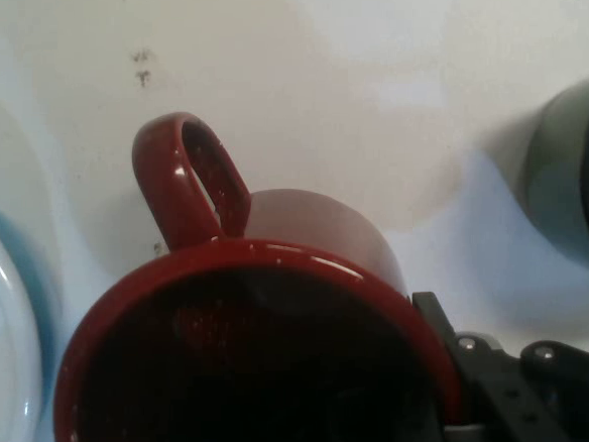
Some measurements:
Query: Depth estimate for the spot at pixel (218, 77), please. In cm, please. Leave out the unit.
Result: 23.2
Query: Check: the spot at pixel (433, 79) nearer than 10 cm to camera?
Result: No.
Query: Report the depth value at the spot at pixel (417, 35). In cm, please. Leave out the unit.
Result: 22.8
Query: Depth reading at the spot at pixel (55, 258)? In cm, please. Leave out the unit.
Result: 23.8
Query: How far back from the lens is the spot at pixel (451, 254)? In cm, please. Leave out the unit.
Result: 23.3
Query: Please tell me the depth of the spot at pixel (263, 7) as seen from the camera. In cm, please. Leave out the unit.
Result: 23.0
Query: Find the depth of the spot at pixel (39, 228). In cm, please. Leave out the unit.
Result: 23.8
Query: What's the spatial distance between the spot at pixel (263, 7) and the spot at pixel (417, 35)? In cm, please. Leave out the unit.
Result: 5.8
